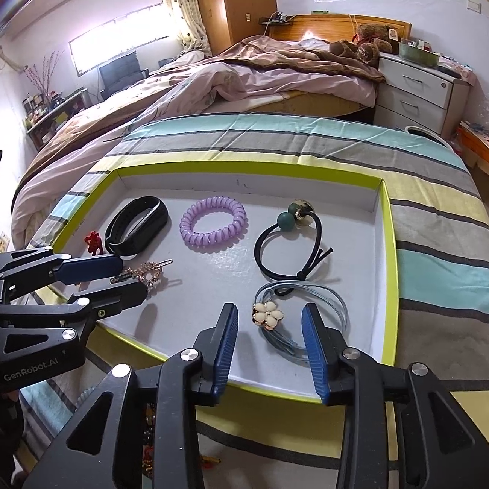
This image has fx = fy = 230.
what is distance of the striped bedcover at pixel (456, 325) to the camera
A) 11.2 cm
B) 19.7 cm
A) 11.2 cm
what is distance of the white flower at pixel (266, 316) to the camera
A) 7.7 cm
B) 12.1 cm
B) 12.1 cm
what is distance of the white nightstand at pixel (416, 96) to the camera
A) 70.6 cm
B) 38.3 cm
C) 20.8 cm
A) 70.6 cm
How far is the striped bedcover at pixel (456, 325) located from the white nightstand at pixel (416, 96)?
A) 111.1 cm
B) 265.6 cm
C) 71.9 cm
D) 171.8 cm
A) 111.1 cm
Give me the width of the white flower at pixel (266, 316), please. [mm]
17 mm
